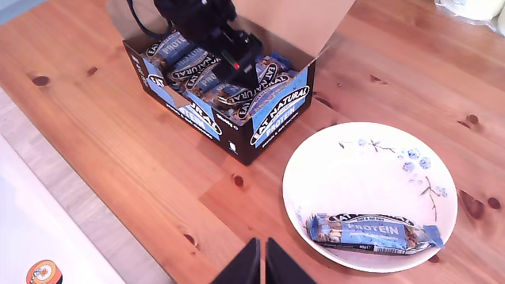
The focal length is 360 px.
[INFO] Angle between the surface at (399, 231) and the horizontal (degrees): 13
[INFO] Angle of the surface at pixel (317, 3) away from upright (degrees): 59
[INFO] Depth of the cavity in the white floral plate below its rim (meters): 0.028
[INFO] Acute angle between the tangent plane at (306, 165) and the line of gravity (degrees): 54
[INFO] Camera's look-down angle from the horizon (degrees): 53
